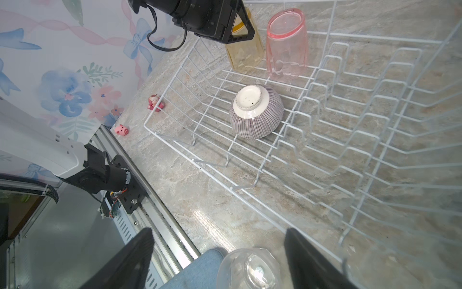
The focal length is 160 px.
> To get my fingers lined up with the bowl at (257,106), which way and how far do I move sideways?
Something like 0.073 metres to the right.
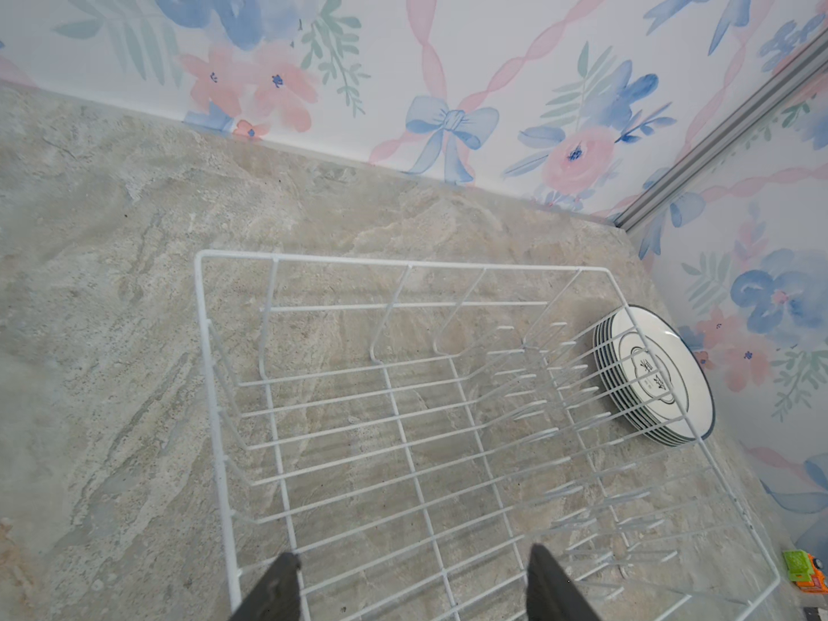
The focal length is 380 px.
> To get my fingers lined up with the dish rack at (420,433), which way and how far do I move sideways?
Something like 0.018 metres to the right.
